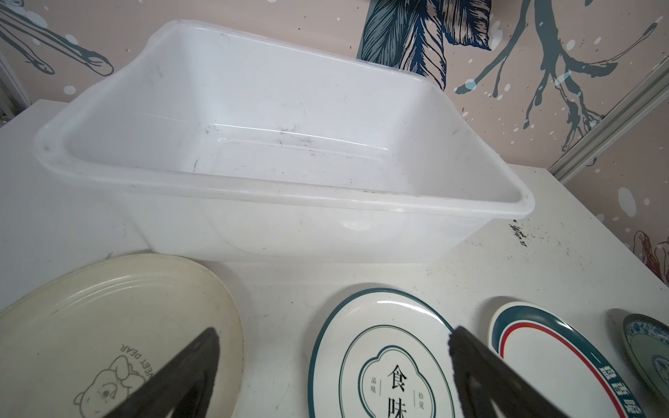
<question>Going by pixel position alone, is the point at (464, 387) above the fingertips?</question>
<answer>no</answer>
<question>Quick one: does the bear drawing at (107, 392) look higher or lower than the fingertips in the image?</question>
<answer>lower</answer>
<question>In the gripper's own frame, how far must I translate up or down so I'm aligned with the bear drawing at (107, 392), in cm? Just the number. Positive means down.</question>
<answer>12</answer>
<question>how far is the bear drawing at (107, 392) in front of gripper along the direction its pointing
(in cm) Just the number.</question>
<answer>4</answer>
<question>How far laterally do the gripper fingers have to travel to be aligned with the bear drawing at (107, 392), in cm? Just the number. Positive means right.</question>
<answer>-18</answer>
